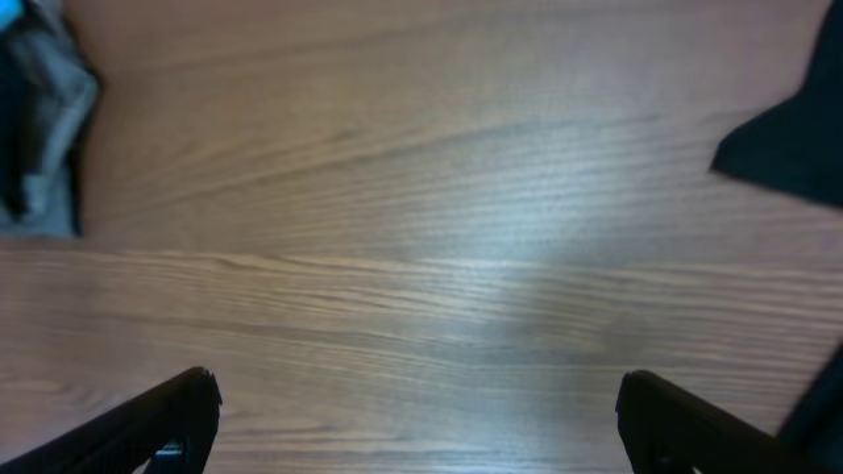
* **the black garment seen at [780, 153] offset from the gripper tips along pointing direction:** 0.228 metres
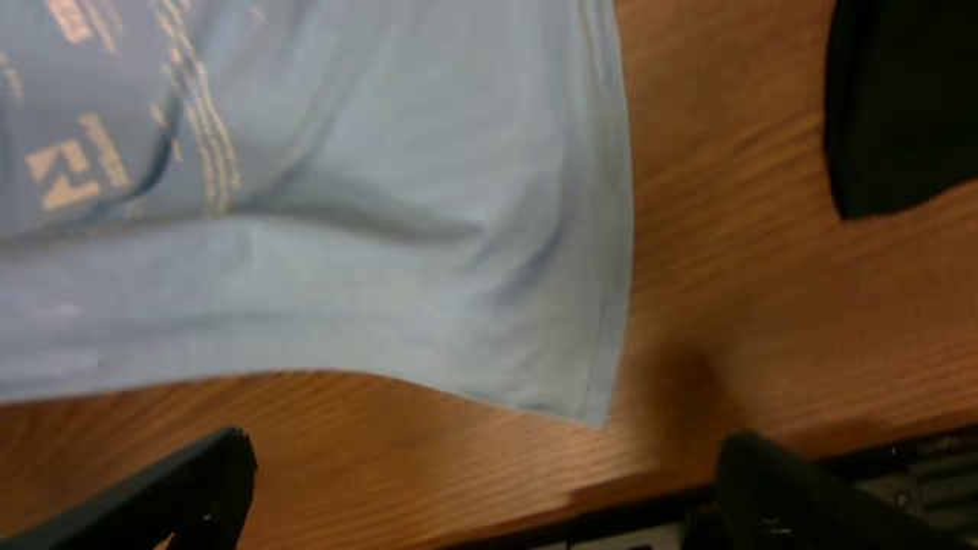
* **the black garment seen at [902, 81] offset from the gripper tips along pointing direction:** 0.178 metres
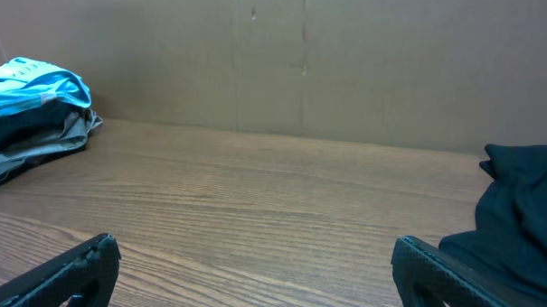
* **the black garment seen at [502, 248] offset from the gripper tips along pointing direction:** 0.176 metres
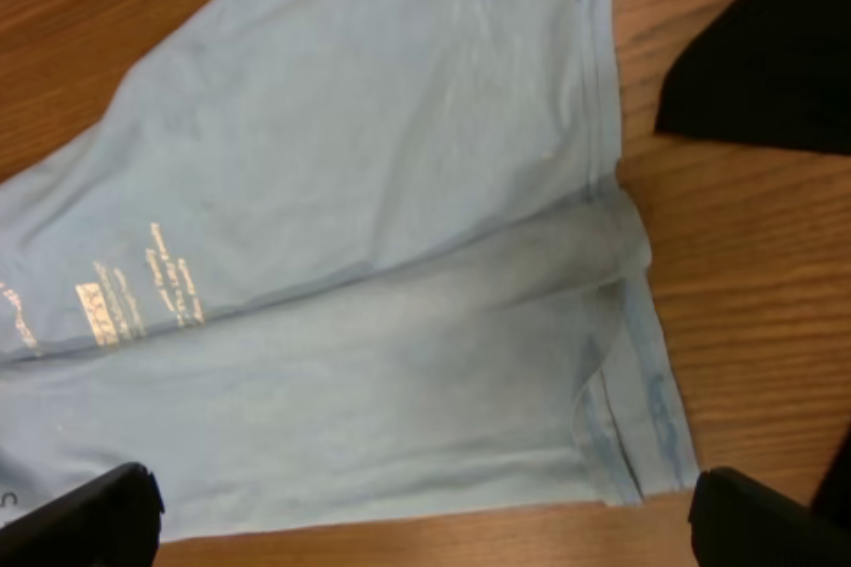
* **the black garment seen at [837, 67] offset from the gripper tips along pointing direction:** 0.171 metres
